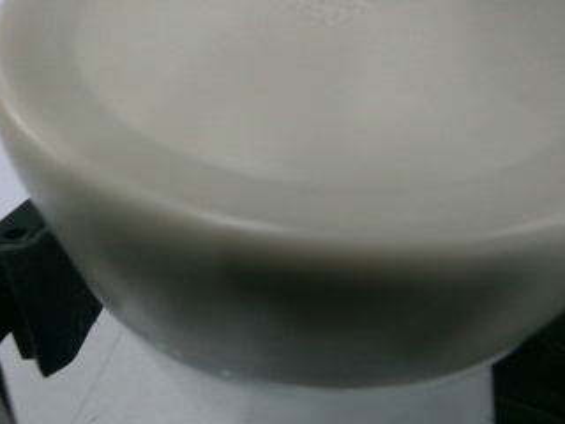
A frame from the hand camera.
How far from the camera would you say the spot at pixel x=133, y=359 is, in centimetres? 20.3 cm
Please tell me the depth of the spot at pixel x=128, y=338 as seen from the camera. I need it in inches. 8.3 in
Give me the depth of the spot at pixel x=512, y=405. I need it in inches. 7.8 in
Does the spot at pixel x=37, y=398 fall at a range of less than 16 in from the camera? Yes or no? yes
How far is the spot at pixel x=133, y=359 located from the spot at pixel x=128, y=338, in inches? 0.5 in
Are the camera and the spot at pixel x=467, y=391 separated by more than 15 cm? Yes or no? yes
